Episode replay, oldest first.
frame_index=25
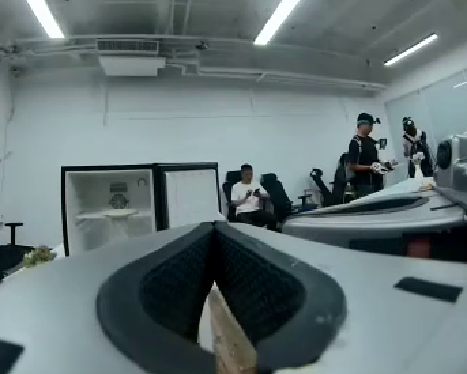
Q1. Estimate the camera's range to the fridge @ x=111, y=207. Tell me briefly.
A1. Around 0.93 meters.

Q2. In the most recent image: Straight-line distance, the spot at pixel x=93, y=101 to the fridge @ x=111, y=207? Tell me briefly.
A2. Close to 2.71 meters.

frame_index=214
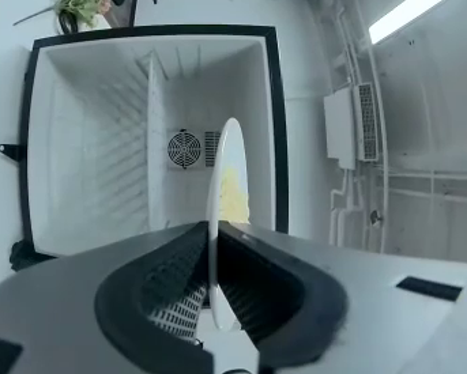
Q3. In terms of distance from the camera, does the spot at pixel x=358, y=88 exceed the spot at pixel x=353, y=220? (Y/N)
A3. N

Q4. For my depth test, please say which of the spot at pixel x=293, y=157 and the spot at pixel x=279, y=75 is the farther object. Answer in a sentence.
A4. It's the spot at pixel x=293, y=157.

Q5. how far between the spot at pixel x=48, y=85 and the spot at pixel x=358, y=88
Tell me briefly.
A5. Around 2.62 meters.

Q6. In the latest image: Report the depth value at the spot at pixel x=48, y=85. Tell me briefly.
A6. Depth: 0.25 meters.

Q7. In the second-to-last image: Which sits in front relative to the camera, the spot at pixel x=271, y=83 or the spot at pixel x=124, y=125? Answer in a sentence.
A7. Pretty sure it's the spot at pixel x=124, y=125.

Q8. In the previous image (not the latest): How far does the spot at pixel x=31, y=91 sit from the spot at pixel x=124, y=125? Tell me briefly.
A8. Just about 1.81 meters.

